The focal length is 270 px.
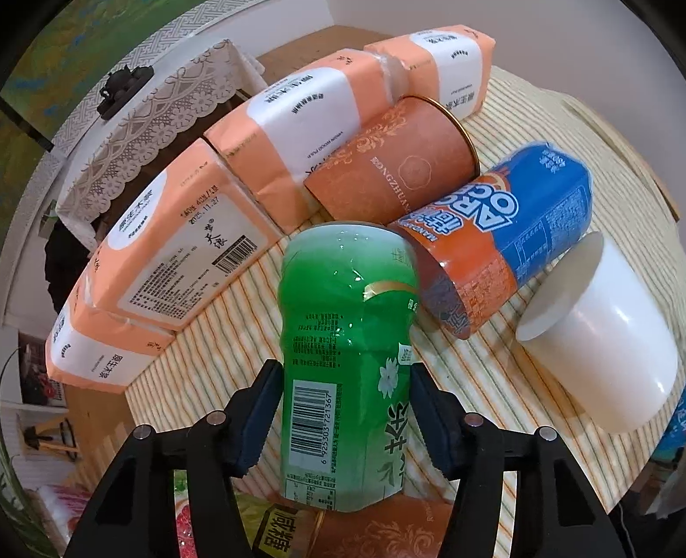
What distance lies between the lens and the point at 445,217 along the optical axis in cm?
10.0

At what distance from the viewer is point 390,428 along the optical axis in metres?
0.09

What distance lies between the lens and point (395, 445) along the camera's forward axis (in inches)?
3.49

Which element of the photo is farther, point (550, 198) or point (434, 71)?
point (434, 71)

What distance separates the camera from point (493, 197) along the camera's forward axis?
99 millimetres

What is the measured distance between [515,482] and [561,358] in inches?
3.60

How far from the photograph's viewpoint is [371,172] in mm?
120

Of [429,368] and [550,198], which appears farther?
[429,368]

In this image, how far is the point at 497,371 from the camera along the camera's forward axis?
12.8 cm

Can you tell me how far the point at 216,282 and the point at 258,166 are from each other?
0.08m

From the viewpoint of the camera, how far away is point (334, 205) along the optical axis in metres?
0.13

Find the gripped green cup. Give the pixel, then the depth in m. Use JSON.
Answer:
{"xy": [349, 346], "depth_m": 0.090}

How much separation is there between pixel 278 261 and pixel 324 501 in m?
0.14

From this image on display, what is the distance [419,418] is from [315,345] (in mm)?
48

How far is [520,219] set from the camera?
93mm

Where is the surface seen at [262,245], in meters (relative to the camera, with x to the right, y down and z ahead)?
(-0.053, -0.022, 0.170)

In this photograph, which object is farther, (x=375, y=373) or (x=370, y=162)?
(x=370, y=162)

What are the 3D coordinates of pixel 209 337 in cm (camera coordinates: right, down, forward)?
(-9.4, 4.0, 16.9)
